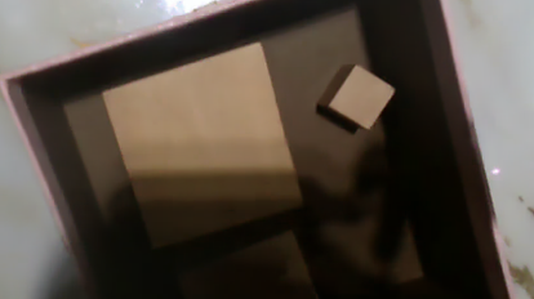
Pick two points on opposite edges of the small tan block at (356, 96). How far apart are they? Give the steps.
Physical span ≈ 2.0 cm
Edges: (343, 117), (371, 74)
Apparent span = √((371 − 343)² + (117 − 74)²) = 51 px
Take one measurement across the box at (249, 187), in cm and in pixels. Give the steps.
Physical span ≈ 14.6 cm
Edges: (63, 233), (473, 134)
Apparent span = √((473 − 63)² + (233 − 134)²) = 422 px
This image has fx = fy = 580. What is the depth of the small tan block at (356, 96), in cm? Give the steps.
Depth = focal length × physical span / apparent span = 580 × 2.0 / 51 = 22.7 cm
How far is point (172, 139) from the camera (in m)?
0.205
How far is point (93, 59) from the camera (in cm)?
21.0
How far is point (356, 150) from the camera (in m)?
0.273
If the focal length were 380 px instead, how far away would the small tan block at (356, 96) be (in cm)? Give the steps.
Depth = focal length × physical span / apparent span = 380 × 2.0 / 51 = 14.9 cm
